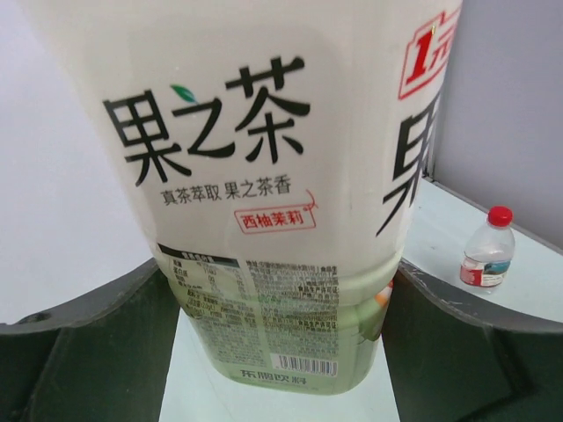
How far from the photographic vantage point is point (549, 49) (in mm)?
603

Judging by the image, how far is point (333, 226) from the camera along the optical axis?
81 mm

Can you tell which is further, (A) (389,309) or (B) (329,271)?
(A) (389,309)

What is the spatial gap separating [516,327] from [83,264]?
0.694 metres

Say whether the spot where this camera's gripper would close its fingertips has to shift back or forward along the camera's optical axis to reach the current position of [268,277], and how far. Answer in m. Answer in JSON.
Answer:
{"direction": "back", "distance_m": 0.054}

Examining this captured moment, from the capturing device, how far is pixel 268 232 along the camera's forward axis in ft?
0.276

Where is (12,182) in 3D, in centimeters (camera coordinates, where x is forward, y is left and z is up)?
(50.6, 40.4, 4.7)

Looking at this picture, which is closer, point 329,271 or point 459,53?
point 329,271

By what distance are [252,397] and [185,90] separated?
21.65 inches

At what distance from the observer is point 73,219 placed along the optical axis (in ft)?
1.882

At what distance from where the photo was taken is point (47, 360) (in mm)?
61

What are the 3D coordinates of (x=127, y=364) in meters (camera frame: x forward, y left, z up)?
(0.092, 0.042, -0.041)

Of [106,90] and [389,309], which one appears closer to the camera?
[106,90]

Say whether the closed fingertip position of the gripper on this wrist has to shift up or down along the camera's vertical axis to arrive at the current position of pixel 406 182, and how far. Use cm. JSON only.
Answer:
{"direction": "up", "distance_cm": 2.5}

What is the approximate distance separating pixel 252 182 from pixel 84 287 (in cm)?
69.7

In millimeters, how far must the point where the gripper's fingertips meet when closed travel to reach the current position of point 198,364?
510

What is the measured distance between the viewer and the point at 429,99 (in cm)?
6.7

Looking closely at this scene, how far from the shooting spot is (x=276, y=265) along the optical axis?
0.300ft

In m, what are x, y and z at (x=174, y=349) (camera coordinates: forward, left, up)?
(0.605, 0.195, -0.241)

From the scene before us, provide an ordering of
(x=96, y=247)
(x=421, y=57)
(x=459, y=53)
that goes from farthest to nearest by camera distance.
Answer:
(x=459, y=53) → (x=96, y=247) → (x=421, y=57)

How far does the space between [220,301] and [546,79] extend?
0.769 m

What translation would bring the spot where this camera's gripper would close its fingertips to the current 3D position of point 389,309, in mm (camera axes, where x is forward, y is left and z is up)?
(-26, -40, -17)

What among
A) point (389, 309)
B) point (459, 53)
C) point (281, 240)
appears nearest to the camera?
point (281, 240)

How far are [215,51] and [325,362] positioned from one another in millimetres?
106

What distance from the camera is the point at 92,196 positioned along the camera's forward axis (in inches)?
22.47

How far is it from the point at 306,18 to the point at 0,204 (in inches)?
24.76

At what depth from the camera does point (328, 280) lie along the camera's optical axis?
0.093m
